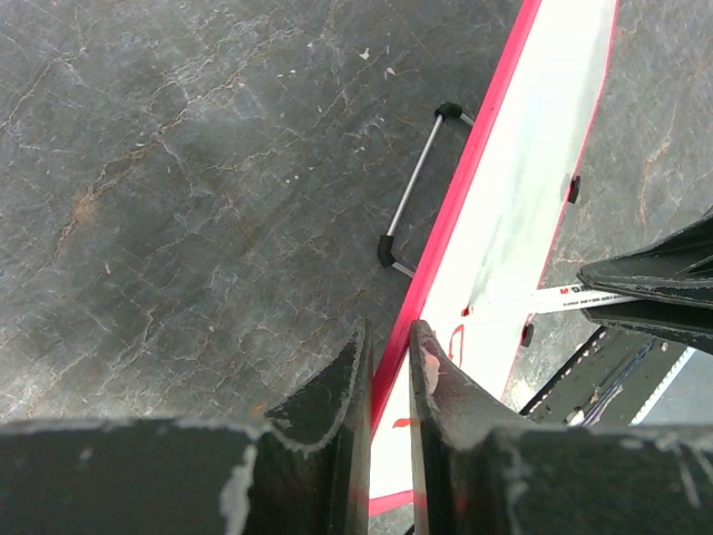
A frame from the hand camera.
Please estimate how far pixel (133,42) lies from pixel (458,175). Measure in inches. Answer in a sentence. The straight-line distance between pixel (133,42) and pixel (458,175) is 10.0 inches.
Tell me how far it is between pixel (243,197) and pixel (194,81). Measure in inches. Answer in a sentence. The estimated distance from pixel (194,81) to pixel (243,197) is 3.2 inches.
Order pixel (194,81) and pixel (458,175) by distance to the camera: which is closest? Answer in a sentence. Between pixel (194,81) and pixel (458,175), the lens is nearest to pixel (458,175).
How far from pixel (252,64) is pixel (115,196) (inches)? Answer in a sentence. As the crow flies, pixel (115,196) to pixel (252,64) is 5.1 inches.
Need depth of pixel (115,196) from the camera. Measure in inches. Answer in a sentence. The camera is separated from pixel (115,196) by 12.0 inches.
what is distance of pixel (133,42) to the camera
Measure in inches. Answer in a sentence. From the viewpoint of this photo, pixel (133,42) is 12.2 inches away.
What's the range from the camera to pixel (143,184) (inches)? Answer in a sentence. The depth of pixel (143,184) is 12.3 inches.
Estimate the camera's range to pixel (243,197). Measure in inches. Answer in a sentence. The depth of pixel (243,197) is 13.3 inches.
